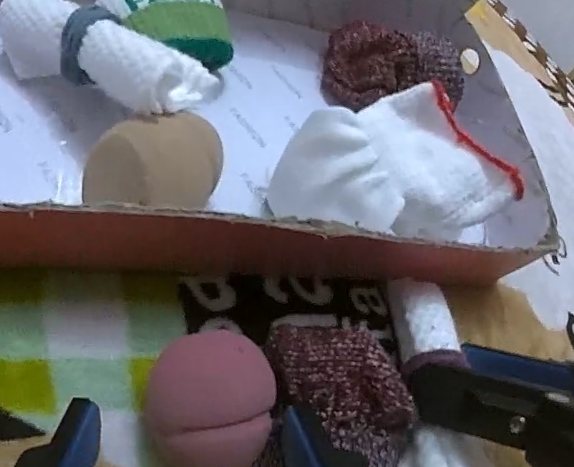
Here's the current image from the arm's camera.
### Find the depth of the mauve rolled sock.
Approx. 10.7 centimeters.

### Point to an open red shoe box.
x=134, y=242

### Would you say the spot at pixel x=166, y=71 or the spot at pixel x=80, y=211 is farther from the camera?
The spot at pixel x=166, y=71.

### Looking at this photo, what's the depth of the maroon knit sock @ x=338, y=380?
Approx. 11.7 centimeters.

